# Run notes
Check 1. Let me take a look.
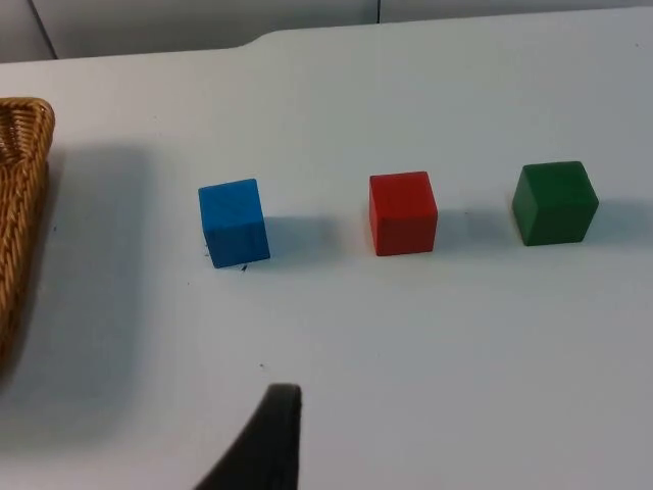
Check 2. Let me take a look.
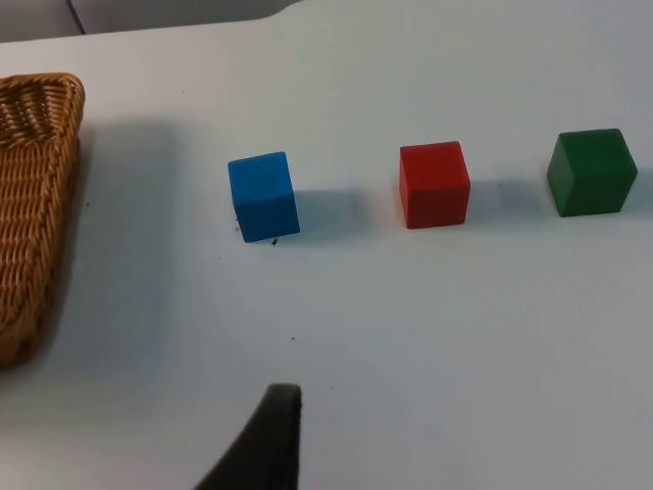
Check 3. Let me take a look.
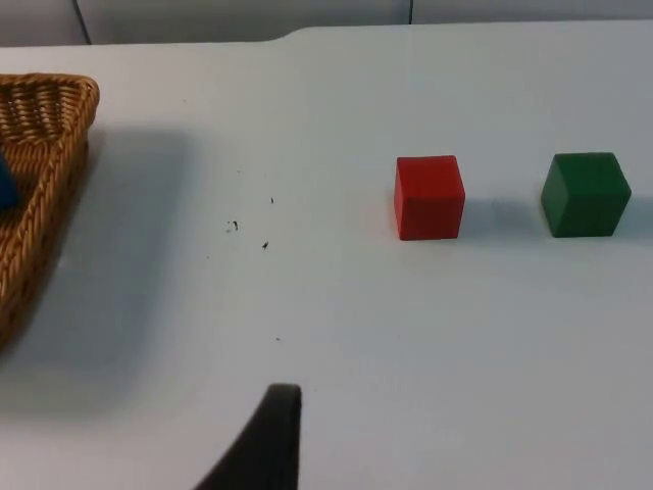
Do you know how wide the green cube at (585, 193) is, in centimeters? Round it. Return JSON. {"value_cm": 8}
